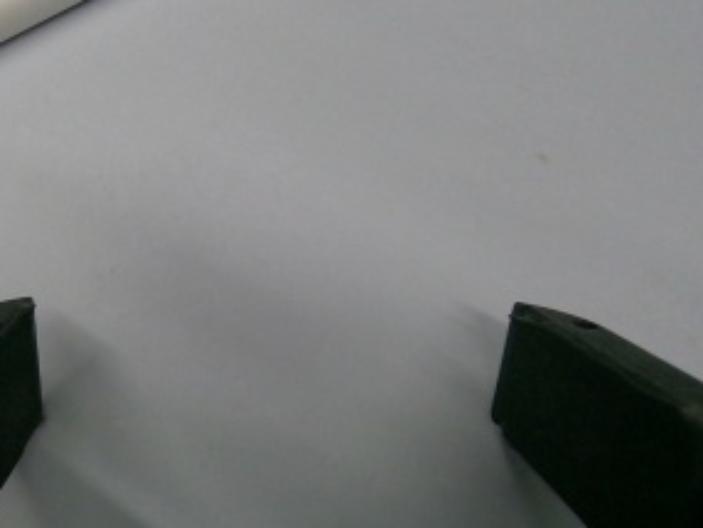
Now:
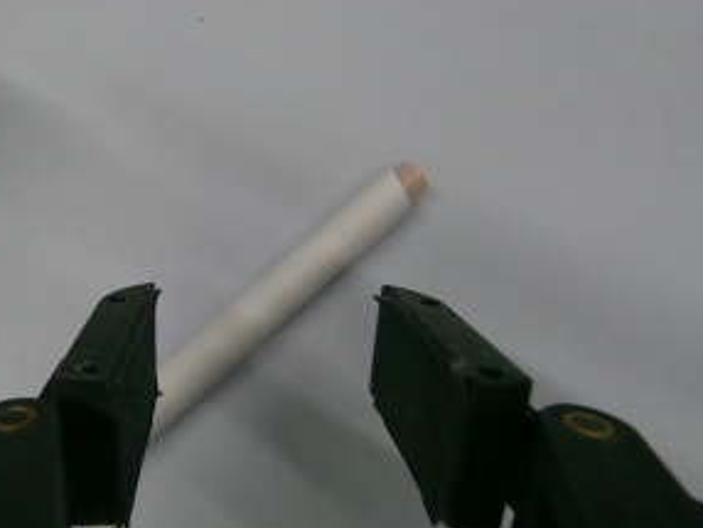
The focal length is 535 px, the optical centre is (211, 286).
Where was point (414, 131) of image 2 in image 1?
out of view
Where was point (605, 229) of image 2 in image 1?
out of view
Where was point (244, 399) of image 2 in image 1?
[99, 24]
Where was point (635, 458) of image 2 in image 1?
on the gripper
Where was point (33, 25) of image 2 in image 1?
out of view
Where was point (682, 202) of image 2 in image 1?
out of view
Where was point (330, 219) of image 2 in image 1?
out of view
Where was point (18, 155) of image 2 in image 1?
out of view
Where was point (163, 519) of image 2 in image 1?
[4, 104]
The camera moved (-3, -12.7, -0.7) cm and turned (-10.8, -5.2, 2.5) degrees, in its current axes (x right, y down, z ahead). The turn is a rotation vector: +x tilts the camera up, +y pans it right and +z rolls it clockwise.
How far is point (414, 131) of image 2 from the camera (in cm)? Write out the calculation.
Match in image 1: out of view, so can't triangulate
Depth by eye: about 15.6 cm
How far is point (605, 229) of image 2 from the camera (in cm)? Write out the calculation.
Match in image 1: out of view, so can't triangulate
Depth by eye: about 14.3 cm
